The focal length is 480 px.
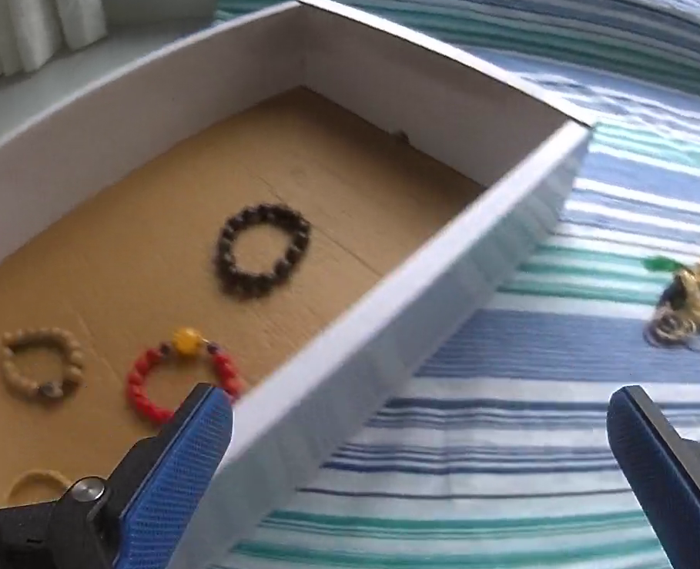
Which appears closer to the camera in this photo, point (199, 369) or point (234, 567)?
point (234, 567)

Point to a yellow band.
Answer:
(31, 486)

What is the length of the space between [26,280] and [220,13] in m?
0.464

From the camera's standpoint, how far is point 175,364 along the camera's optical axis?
287mm

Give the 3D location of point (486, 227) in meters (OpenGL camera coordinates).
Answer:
(0.065, 0.027, -0.221)

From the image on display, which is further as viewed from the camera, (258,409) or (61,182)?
(61,182)

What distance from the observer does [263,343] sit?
0.975ft

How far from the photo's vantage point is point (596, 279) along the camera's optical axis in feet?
1.068

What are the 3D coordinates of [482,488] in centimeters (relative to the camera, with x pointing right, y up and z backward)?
(7.0, -11.4, -23.9)

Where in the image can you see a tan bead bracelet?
[42,366]

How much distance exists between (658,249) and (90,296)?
0.459 m

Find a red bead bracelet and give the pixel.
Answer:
(180, 383)

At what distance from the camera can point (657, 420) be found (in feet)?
0.273

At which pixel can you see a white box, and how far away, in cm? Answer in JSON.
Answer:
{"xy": [420, 301], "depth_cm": 20.6}

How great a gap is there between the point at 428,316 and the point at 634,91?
0.511 meters

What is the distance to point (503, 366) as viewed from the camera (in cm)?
28.4

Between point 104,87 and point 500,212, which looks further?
point 104,87

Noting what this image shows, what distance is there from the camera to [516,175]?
0.801ft

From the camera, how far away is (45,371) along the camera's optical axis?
0.281m

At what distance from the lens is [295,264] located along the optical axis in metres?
0.334

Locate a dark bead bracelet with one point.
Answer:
(265, 250)

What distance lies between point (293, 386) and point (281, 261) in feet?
0.541
